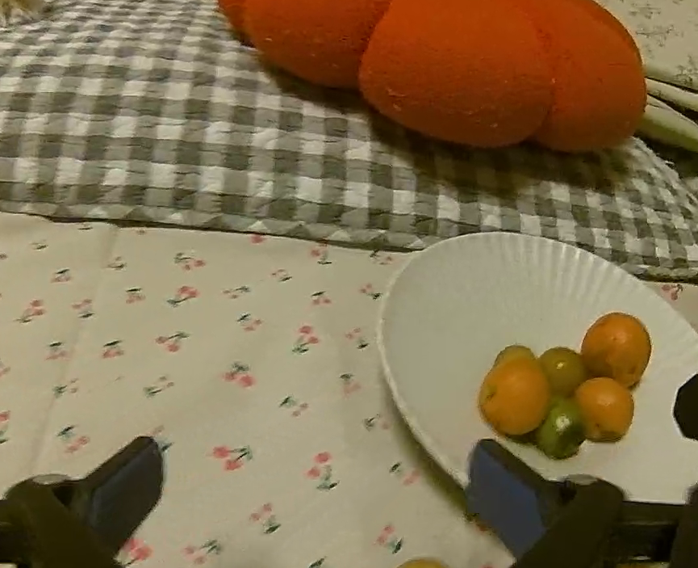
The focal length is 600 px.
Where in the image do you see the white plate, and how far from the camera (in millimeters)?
(454, 281), 337 millimeters

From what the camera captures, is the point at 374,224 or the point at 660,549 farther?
the point at 374,224

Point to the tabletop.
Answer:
[2, 346]

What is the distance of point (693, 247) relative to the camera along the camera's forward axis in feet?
1.405

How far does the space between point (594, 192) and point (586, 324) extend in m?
0.134

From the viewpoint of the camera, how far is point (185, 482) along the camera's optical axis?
0.805 feet

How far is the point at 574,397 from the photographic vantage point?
29.7 centimetres

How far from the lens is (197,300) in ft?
1.087

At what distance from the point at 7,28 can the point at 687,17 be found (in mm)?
729

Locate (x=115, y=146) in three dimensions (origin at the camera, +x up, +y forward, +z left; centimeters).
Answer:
(8.8, 35.6, 14.7)

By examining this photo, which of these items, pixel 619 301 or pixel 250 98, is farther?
pixel 250 98

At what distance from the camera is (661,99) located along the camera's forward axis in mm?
567

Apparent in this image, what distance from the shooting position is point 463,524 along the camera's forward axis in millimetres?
250

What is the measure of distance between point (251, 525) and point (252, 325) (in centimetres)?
11.6

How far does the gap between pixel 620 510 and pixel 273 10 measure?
1.228 feet

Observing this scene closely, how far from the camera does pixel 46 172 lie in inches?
13.53

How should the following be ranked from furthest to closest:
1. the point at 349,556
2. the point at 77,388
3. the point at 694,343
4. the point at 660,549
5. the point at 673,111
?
the point at 673,111 → the point at 694,343 → the point at 77,388 → the point at 349,556 → the point at 660,549

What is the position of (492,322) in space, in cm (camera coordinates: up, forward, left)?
(-2.2, 33.7, -8.2)

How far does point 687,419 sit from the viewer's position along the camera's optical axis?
13.9cm
